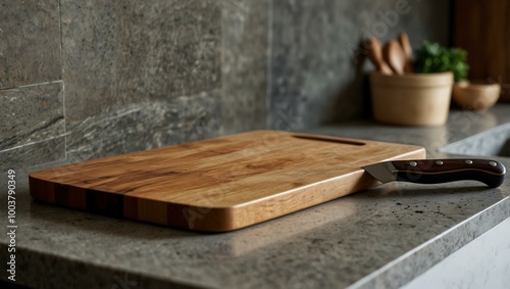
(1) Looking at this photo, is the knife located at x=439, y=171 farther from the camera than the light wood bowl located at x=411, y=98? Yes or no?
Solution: No.
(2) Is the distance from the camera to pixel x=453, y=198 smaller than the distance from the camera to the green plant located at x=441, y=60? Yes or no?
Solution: Yes.
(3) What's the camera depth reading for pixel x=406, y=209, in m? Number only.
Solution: 1.47
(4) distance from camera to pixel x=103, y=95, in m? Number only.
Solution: 1.66
